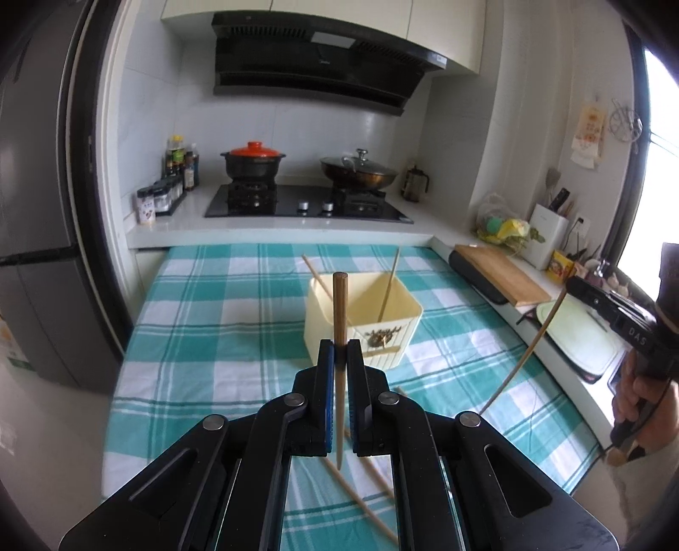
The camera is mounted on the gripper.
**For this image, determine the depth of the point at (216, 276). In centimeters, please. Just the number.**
59.5

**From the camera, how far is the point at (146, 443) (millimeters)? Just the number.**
240

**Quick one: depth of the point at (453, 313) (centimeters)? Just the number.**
62.0

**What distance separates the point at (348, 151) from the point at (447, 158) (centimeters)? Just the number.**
49.9

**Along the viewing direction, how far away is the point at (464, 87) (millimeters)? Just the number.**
869

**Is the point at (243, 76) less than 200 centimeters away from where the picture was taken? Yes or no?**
yes

